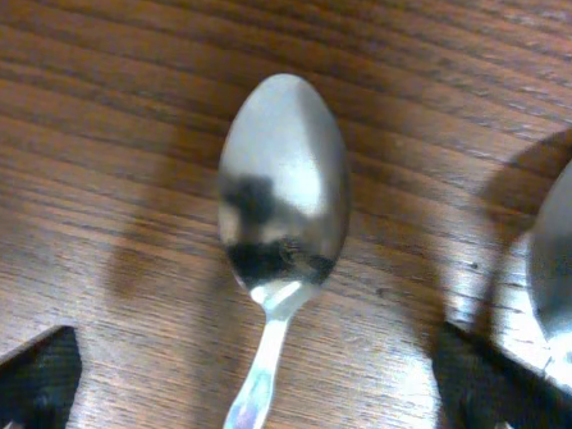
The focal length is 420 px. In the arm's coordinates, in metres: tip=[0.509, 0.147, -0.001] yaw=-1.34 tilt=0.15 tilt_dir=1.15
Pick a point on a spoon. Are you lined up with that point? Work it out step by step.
Spoon: at (282, 164)
Spot straight below the gripper: (258, 333)
Gap right in the picture ~ 0.004 m
Gap up in the picture ~ 0.045 m
Picture right, in the arm's axes = (cos(yaw), sin(yaw)) = (cos(-1.34), sin(-1.34)) = (0.229, -0.973)
Picture up, in the arm's axes = (-sin(yaw), cos(yaw)) = (0.973, 0.229)
Move = gap right * picture right + gap up * picture up = 0.004 * (0.229, -0.973) + 0.045 * (0.973, 0.229) = (0.045, 0.006) m
Goal = tip + move = (0.509, 0.147) + (0.045, 0.006) = (0.554, 0.153) m
Distance to move = sqrt(0.045**2 + 0.006**2) = 0.045 m
Lined up (within 0.02 m)? 0.045 >= 0.02, so no
